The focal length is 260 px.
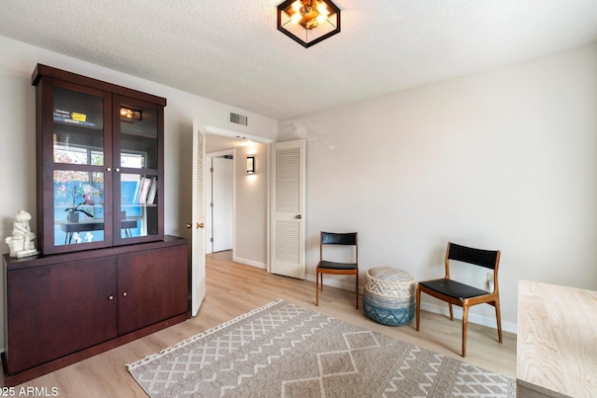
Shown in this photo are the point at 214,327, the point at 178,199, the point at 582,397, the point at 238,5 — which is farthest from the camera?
the point at 178,199

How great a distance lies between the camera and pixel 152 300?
94.8 inches

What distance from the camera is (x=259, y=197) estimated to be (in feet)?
15.0

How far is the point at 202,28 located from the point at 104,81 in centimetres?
111

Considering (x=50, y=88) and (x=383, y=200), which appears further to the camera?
(x=383, y=200)

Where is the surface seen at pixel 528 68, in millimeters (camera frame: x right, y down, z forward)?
(2045, -1160, 2275)

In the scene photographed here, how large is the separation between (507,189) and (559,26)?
127 centimetres

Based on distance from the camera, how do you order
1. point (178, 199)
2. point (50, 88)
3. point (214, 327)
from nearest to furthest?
point (50, 88)
point (214, 327)
point (178, 199)

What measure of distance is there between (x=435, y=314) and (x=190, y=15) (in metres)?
3.45

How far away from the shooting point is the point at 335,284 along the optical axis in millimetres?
3568

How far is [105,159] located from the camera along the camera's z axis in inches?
87.2

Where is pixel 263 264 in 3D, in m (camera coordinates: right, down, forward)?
(-0.60, 1.13, 4.50)

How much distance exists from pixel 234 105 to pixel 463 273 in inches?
133

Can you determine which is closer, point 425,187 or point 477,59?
point 477,59

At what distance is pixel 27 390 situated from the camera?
1.71 m

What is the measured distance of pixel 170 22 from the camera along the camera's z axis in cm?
184

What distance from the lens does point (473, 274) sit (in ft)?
8.32

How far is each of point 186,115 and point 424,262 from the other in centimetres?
321

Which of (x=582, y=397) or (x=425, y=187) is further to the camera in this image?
(x=425, y=187)

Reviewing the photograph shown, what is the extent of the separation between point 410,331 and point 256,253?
284cm

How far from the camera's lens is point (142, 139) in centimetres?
252

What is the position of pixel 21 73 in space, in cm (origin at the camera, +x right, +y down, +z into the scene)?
(-220, -99, 211)

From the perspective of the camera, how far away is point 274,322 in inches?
101
